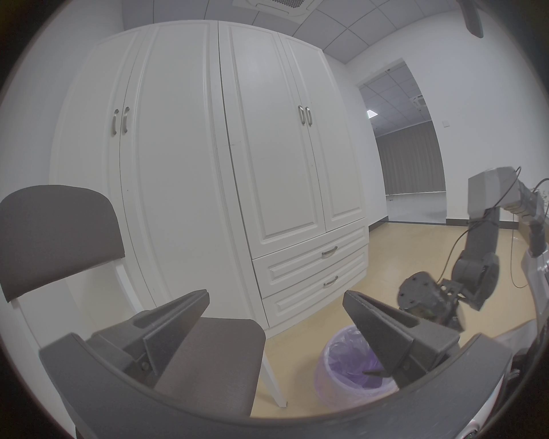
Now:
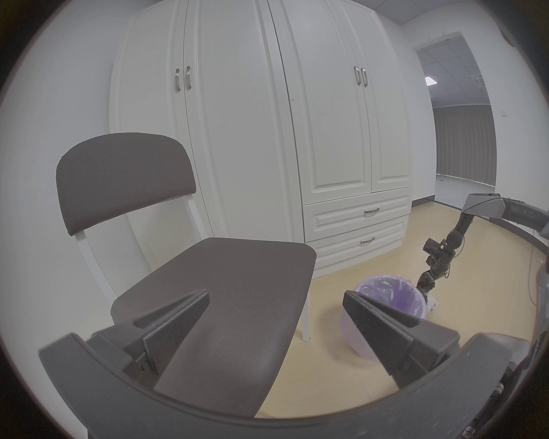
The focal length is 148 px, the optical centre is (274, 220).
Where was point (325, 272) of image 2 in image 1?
[291, 323]
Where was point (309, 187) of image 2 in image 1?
[257, 238]
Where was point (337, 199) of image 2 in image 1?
[290, 246]
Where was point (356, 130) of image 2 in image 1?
[302, 171]
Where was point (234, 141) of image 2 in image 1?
[168, 193]
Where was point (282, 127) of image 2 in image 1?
[222, 175]
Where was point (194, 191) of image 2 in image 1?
[123, 255]
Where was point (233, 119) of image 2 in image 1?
[168, 168]
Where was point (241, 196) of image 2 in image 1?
[180, 257]
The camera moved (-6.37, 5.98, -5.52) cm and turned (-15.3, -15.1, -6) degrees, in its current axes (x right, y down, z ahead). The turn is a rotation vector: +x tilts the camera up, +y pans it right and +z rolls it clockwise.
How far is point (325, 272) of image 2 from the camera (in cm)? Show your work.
Same point in image 1: (291, 323)
Lens distortion: too large to triangulate
Depth ≈ 80.4 cm
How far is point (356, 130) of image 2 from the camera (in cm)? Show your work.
Same point in image 1: (302, 171)
Lens distortion: too large to triangulate
Depth ≈ 56.8 cm
